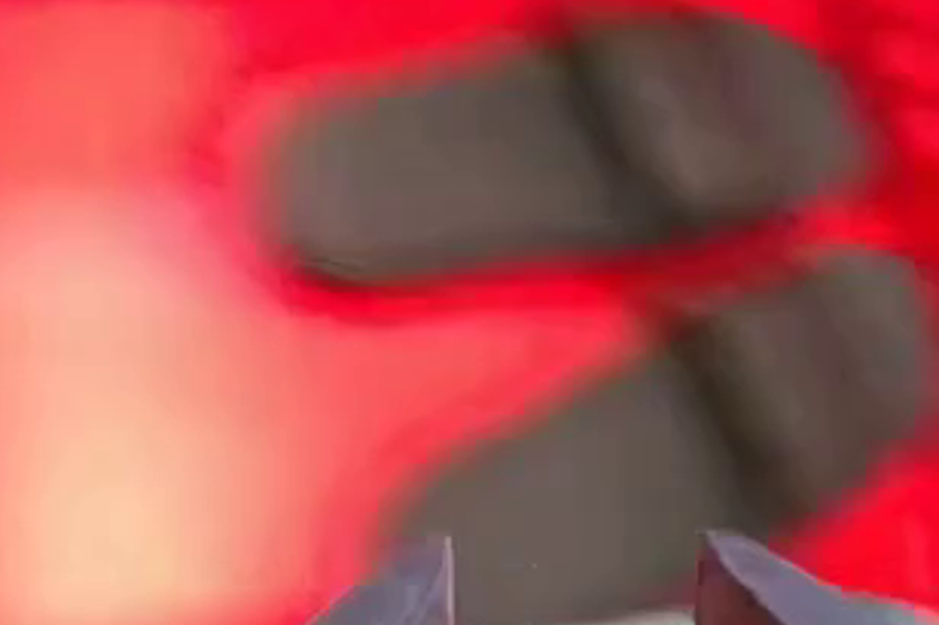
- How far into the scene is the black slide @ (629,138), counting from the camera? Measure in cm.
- 40.0 centimeters.
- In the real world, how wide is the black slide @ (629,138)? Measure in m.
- 0.092 meters.
